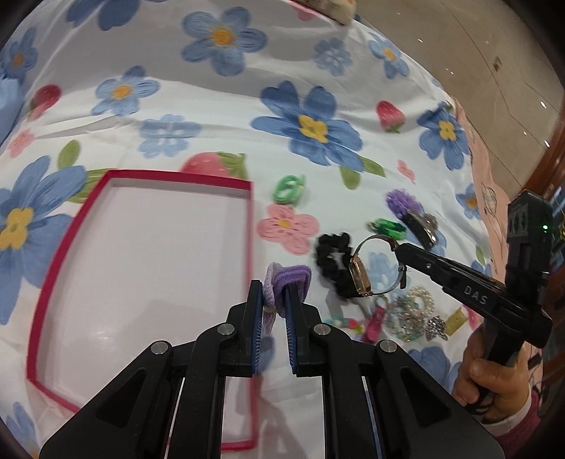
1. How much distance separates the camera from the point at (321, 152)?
41.4 cm
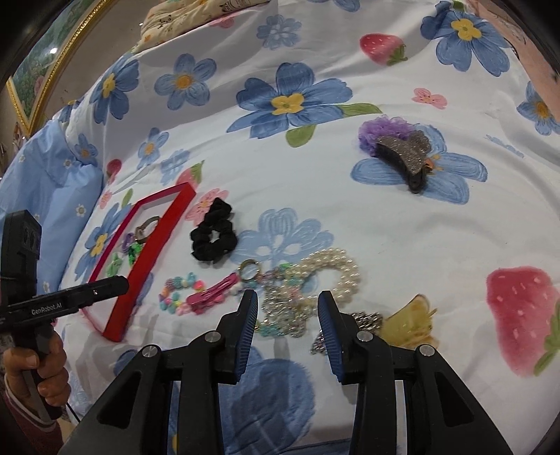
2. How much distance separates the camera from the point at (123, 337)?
20.7 cm
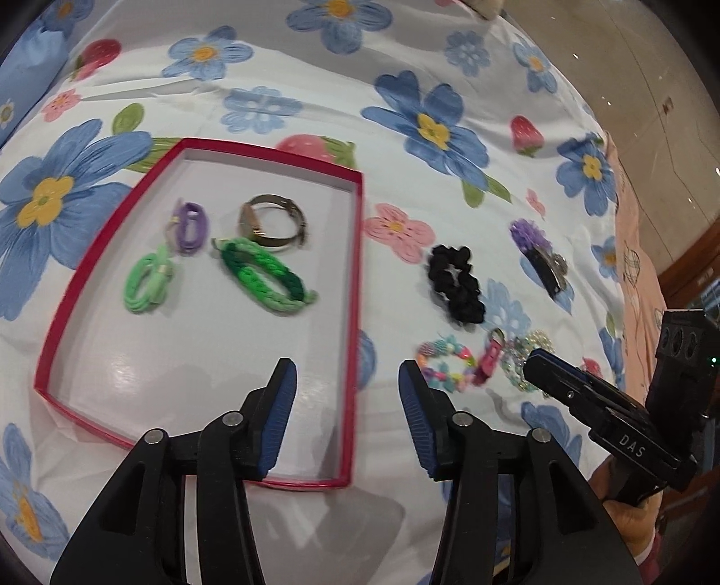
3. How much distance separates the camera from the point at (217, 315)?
18.2 cm
